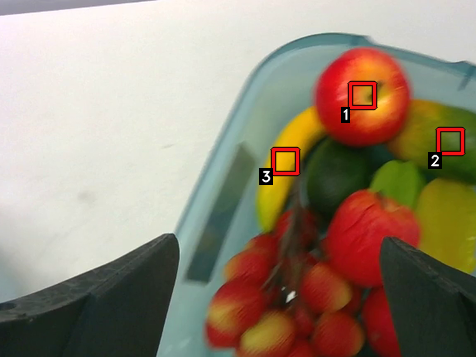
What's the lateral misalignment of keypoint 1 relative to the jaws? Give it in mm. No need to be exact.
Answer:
right by 62
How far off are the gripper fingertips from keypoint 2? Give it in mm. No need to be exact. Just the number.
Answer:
205
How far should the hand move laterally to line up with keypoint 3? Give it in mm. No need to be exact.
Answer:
right by 3
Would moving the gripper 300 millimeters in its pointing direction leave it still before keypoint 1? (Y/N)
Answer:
N.
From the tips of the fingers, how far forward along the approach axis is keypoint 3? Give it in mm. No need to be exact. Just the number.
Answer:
161
